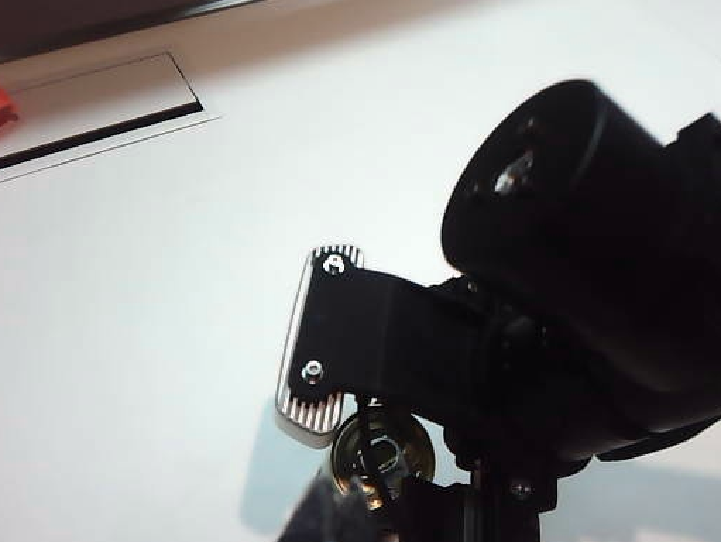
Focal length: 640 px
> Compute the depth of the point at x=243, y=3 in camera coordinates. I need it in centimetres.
roughly 69.2 cm
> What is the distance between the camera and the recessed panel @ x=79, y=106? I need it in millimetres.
roughly 586 mm
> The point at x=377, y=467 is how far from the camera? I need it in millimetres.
roughly 293 mm
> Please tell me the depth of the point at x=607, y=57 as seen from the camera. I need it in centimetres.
roughly 66.0 cm
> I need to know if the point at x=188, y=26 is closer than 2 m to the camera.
yes
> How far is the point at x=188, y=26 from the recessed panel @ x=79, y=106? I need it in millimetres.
roughly 149 mm
